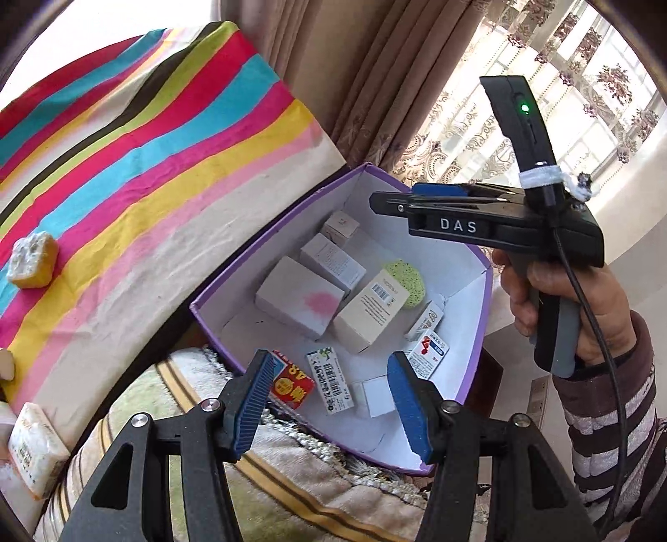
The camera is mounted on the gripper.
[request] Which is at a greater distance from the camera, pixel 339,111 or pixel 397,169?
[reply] pixel 397,169
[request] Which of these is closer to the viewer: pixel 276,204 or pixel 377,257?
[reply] pixel 276,204
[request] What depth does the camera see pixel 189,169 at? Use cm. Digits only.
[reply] 23.9
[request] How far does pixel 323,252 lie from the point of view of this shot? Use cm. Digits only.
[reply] 32.7
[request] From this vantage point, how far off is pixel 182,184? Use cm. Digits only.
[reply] 22.6
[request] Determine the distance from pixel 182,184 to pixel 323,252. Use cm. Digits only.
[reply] 19.1
